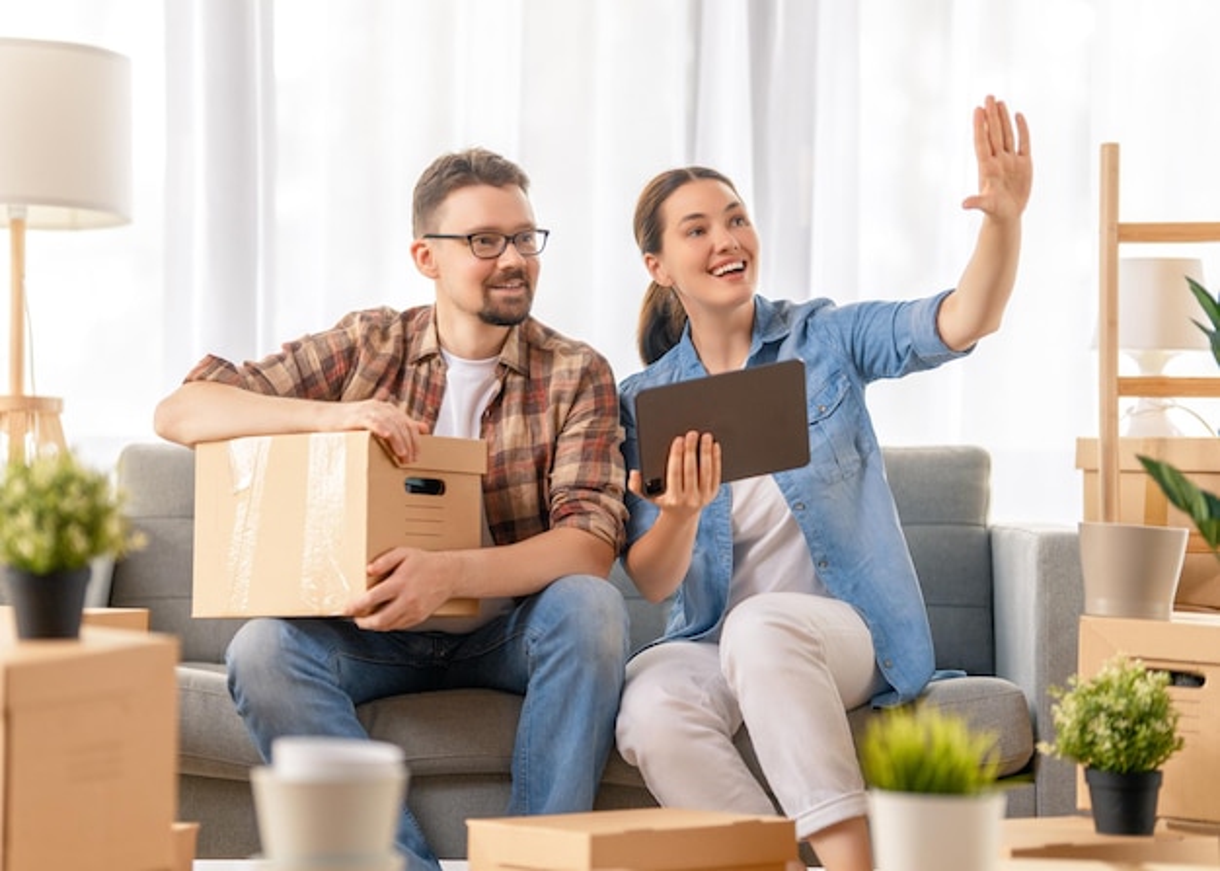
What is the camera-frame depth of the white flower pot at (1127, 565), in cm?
476.0
